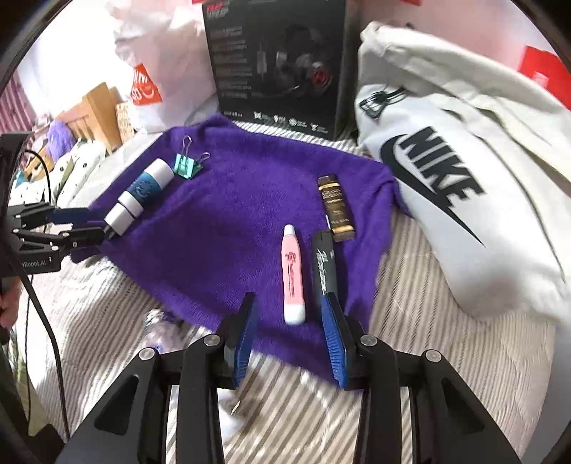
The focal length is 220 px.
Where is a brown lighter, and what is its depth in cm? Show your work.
Pixel: (336, 208)
Opposite edges: (324, 211), (347, 204)
Apparent size = √((347 - 324)² + (211 - 204)²) = 24 px
Physical size ≈ 2.4 cm
Distance from the camera = focal length × physical size / apparent size = 220 × 2.4 / 24 = 22.0 cm
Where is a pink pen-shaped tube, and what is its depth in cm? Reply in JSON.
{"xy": [293, 275], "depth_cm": 17.6}
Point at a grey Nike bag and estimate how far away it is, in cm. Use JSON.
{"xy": [456, 171], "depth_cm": 13.5}
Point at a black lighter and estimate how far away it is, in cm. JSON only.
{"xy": [323, 263], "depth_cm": 17.9}
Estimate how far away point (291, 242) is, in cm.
19.2
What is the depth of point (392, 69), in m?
0.159
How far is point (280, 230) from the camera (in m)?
0.212
